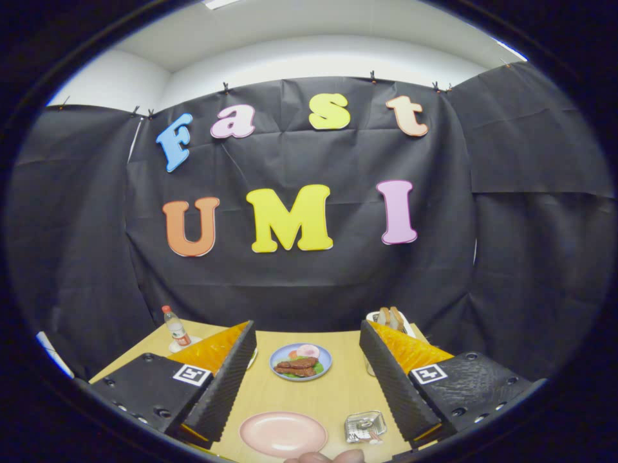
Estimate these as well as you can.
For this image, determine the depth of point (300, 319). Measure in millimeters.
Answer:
I'd estimate 849 millimeters.
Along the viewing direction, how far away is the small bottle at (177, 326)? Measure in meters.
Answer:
0.521 meters.
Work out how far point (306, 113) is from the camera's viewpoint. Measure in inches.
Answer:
Looks like 31.9 inches.
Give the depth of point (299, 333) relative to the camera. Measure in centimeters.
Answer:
About 74.8 centimeters.
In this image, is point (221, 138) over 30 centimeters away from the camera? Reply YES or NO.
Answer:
YES
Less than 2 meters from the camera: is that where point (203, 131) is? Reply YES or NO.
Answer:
YES
